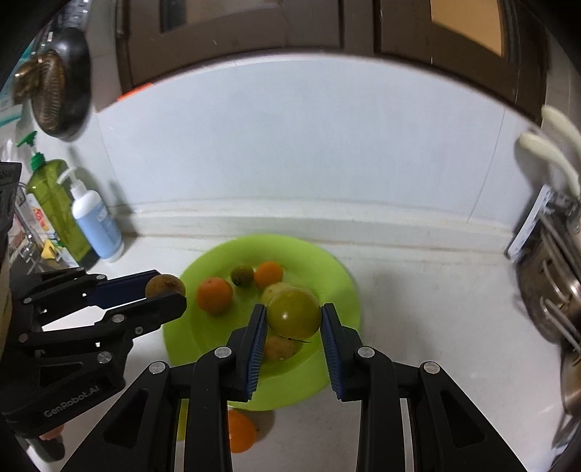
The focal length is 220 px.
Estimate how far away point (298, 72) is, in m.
0.18
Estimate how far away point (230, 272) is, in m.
0.26
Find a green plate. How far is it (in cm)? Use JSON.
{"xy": [285, 382], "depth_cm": 18.0}
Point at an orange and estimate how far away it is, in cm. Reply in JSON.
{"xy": [214, 294], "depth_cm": 22.5}
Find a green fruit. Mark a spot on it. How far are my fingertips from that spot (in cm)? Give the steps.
Where the fingertips would meet: at (295, 311), depth ≈ 12.9 cm
Green fruit: at (293, 312), depth ≈ 10.8 cm
Forward = object depth - fingertip depth = 10.8 - 12.9 = -2.1 cm
Right of the fingertips ≈ -0.1 cm
Down from the fingertips ≈ -0.6 cm
Total distance = √(forward² + right² + down²) = √((-2.1)² + (-0.1)² + (-0.6)²) = 2.2 cm
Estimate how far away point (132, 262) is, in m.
0.31
